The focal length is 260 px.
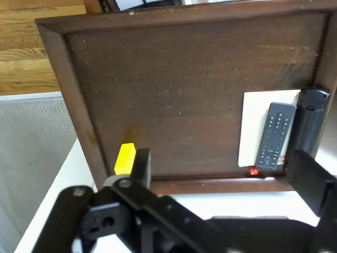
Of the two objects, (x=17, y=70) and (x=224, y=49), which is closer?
(x=224, y=49)

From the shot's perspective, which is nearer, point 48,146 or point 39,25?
point 39,25

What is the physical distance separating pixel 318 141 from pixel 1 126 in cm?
142.5

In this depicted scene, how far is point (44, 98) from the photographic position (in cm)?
123.5

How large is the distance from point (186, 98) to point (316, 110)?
0.24m

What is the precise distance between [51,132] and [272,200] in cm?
113.0

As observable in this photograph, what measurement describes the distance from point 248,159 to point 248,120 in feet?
0.35

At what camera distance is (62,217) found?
0.09 meters

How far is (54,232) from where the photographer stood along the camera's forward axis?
85 mm

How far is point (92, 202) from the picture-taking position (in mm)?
109

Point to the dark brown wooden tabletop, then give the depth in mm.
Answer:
(171, 81), 497 mm

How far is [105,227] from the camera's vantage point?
0.378 ft

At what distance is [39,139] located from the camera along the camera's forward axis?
54.06 inches

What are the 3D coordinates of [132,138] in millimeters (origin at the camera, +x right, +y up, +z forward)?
(-81, -28, 580)

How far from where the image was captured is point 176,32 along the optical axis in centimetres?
44.4

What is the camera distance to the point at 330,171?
2.252 feet

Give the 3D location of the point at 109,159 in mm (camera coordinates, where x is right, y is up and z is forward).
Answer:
(-142, -80, 618)

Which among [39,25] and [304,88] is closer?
[39,25]
